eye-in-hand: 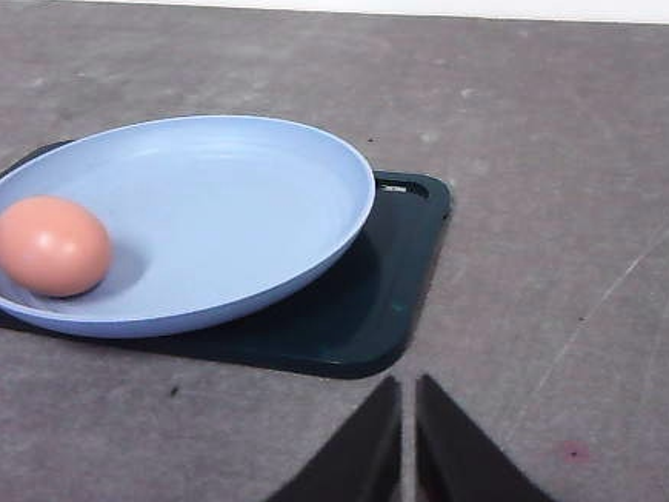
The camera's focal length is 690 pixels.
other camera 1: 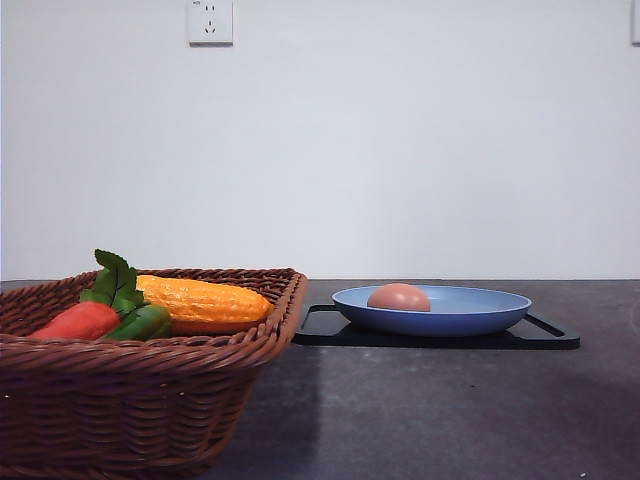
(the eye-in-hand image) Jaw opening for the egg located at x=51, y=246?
5.2 cm
